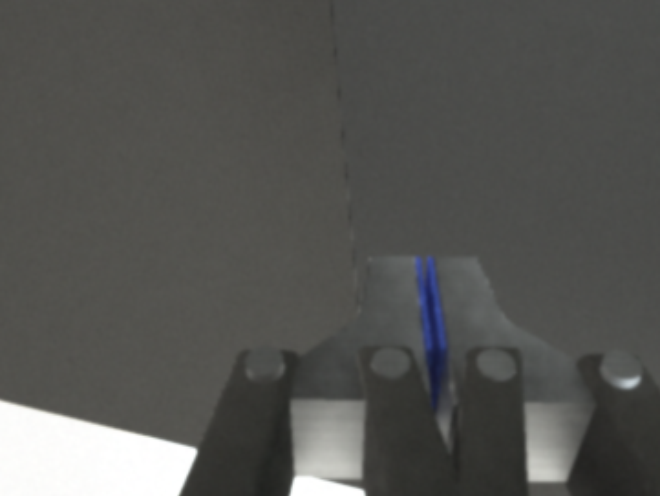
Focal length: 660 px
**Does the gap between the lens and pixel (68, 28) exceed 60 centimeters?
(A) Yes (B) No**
A

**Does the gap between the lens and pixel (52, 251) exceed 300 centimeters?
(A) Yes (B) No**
B

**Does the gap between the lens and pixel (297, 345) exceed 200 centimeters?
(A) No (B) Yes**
B

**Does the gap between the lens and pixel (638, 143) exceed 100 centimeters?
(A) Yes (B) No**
B

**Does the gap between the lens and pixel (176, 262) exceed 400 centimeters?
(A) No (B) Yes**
A

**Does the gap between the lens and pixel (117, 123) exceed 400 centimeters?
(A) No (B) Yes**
A

